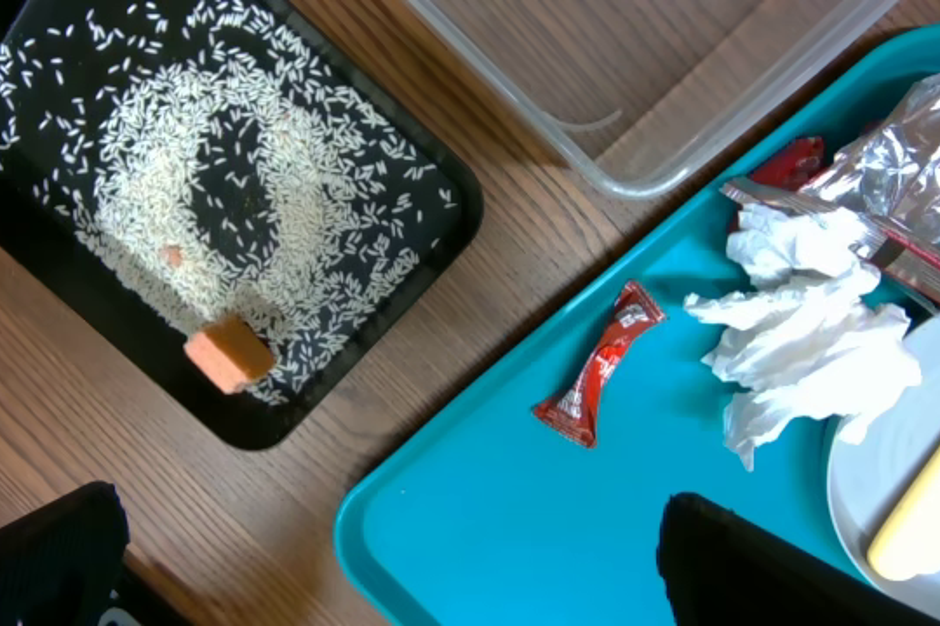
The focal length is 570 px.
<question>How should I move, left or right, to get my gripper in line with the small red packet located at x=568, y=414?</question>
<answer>Right</answer>
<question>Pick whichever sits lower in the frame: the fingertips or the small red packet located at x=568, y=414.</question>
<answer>The fingertips</answer>
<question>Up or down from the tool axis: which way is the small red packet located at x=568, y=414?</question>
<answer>Down</answer>
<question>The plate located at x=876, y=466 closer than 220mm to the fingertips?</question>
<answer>Nope</answer>
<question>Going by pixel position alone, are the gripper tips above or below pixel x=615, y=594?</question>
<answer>Above</answer>
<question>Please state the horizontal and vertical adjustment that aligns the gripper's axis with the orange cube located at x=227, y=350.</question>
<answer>85mm to the left, 72mm down</answer>
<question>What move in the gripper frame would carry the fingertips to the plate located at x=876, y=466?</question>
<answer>250mm to the right, 126mm down, 155mm forward</answer>
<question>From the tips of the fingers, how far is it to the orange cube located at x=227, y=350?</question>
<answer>212mm</answer>
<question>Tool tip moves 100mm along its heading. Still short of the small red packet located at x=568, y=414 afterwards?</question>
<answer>Yep</answer>
